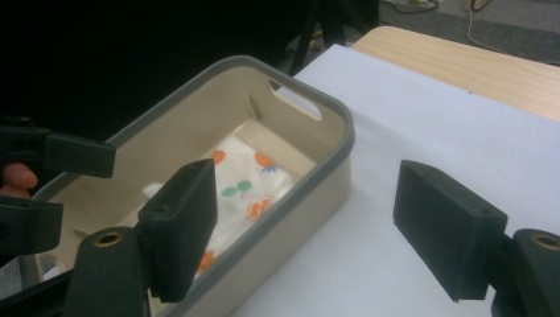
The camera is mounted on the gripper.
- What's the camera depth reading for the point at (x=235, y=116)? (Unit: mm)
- around 364mm
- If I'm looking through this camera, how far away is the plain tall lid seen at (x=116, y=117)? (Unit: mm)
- not in view
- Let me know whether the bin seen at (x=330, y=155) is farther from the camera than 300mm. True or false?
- false
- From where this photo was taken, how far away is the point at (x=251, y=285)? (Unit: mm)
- around 233mm
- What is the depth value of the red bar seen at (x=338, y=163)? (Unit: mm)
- not in the image
